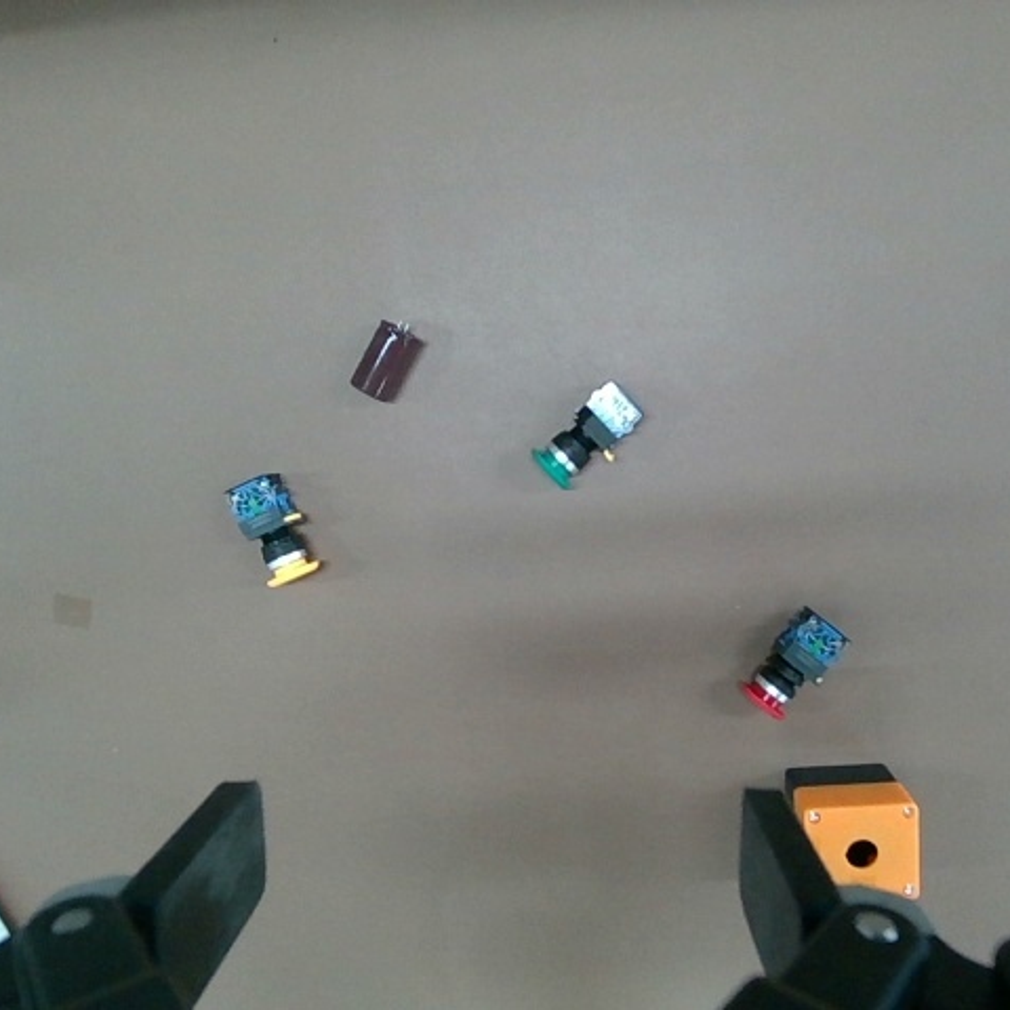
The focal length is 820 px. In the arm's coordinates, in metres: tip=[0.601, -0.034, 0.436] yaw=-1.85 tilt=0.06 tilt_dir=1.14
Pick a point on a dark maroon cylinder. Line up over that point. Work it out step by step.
Dark maroon cylinder: pixel (386, 362)
Going straight down, the gripper lands at: (580, 526)
Gap right in the image ≈ -0.133 m
Gap up in the image ≈ 0.119 m
Image right, in the arm's axes = (cos(yaw), sin(yaw)) = (cos(-1.85), sin(-1.85)) = (-0.276, -0.961)
Image up, in the arm's axes = (-sin(yaw), cos(yaw)) = (0.961, -0.276)
Move = gap right · image right + gap up · image up = -0.133 · (-0.276, -0.961) + 0.119 · (0.961, -0.276) = (0.151, 0.095) m
New position = tip + move = (0.601, -0.034) + (0.151, 0.095) = (0.752, 0.061) m
Length of the move = √(0.151² + 0.095²) = 0.178 m
Lined up to begin with (within 0.02 m)? 0.178 ≥ 0.02, so no
